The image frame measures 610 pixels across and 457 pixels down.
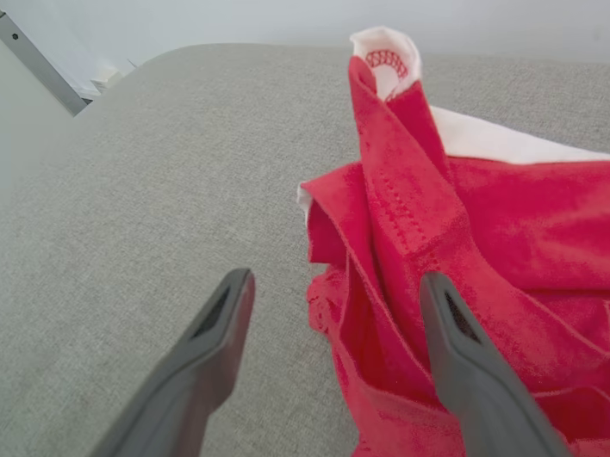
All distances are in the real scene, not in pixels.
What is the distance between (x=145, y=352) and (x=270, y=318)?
6.8cm

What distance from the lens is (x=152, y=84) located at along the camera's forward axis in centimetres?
43.3

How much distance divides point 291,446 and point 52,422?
5.17 inches

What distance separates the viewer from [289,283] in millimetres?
207

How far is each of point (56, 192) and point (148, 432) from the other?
1.143 ft

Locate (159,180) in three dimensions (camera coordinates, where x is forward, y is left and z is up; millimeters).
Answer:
(307, 101, 34)

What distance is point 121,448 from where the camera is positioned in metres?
0.064

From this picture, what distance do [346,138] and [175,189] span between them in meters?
0.120

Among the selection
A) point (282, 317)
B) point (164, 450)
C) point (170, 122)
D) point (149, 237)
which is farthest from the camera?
point (170, 122)

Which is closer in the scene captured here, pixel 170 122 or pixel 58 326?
pixel 58 326

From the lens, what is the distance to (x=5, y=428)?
0.756 feet

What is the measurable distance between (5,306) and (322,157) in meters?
0.228

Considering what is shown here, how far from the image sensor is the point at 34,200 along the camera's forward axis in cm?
37.0

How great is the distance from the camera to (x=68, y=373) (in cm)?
23.2

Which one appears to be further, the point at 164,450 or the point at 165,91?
the point at 165,91

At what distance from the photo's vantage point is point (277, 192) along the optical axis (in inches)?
9.94

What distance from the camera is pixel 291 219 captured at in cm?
23.3

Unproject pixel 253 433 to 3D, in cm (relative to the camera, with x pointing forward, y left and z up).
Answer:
(17.3, 2.0, -8.2)

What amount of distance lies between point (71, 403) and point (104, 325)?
40 mm

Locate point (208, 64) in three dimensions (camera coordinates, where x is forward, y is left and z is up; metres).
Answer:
(0.416, 0.092, 0.157)

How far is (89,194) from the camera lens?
33.3 cm

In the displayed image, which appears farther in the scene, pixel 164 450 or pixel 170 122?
pixel 170 122

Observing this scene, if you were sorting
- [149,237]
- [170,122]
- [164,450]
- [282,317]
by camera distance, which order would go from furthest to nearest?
[170,122], [149,237], [282,317], [164,450]
